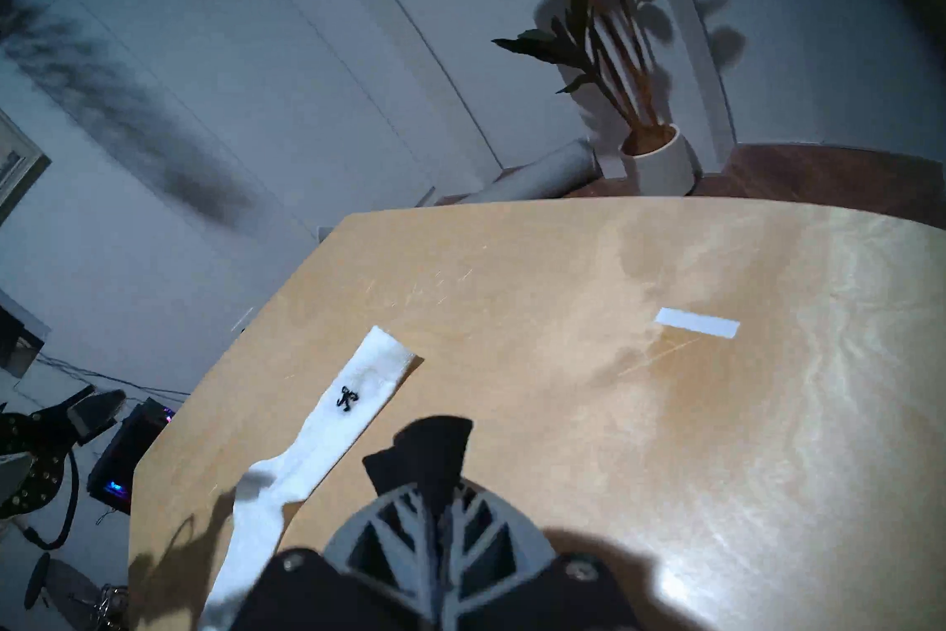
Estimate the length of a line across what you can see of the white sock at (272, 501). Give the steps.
True size ≈ 26.1 cm
Endpoints: (207, 597), (386, 333)
Apparent size = √((386 - 207)² + (597 - 333)²) = 319 px
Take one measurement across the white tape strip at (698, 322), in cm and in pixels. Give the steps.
True size ≈ 4.1 cm
Endpoints: (657, 315), (737, 330)
Apparent size = √((737 - 657)² + (330 - 315)²) = 81 px
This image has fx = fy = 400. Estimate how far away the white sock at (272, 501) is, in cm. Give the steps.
Depth = focal length · true size / apparent size = 400 · 26.1 / 319 = 32.7 cm
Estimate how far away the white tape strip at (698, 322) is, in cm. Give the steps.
Depth = focal length · true size / apparent size = 400 · 4.1 / 81 = 20.2 cm
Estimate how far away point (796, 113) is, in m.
1.046
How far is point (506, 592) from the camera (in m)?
0.066
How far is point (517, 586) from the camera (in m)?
0.068
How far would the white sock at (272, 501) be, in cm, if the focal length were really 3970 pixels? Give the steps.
Depth = focal length · true size / apparent size = 3970 · 26.1 / 319 = 324.8 cm
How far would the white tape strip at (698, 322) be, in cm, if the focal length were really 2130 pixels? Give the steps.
Depth = focal length · true size / apparent size = 2130 · 4.1 / 81 = 107.8 cm
